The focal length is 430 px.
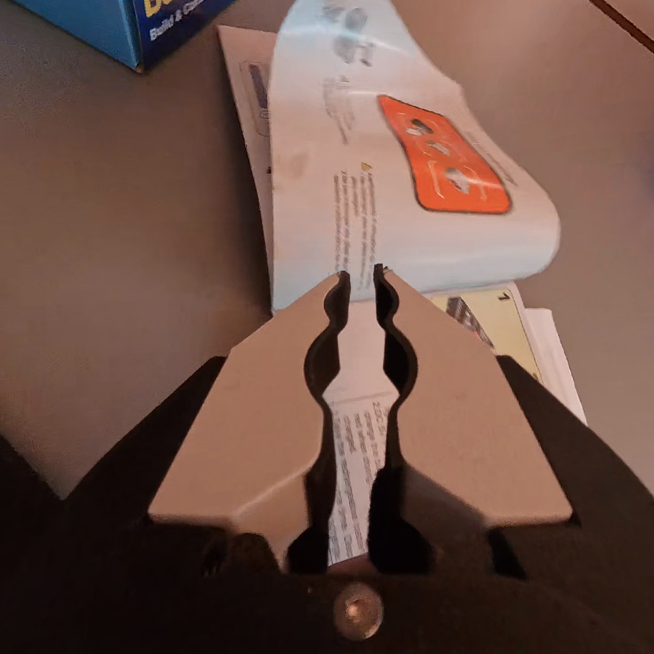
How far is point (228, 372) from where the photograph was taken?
92 millimetres

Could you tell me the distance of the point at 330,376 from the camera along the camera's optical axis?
10.9cm

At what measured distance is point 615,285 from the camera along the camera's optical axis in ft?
0.765

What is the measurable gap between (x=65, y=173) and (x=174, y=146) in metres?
0.047

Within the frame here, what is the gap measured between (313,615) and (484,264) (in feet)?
0.544

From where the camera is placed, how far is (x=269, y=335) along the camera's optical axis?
0.336 feet

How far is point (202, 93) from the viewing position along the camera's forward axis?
222 millimetres

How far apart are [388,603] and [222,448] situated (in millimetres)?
37

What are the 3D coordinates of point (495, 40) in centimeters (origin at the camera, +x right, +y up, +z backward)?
(12.3, 21.0, -29.6)

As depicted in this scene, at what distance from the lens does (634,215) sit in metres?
0.259

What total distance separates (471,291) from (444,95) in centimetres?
12.5

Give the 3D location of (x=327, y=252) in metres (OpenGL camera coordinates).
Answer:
(0.001, 0.031, -0.174)

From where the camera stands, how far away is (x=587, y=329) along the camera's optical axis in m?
0.217

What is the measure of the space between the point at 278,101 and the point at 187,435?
17.2 centimetres

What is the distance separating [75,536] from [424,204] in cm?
16.0

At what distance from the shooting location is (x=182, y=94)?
218mm

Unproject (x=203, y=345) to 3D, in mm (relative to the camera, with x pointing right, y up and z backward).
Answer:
(-48, -7, -175)

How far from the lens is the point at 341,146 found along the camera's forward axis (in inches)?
7.39
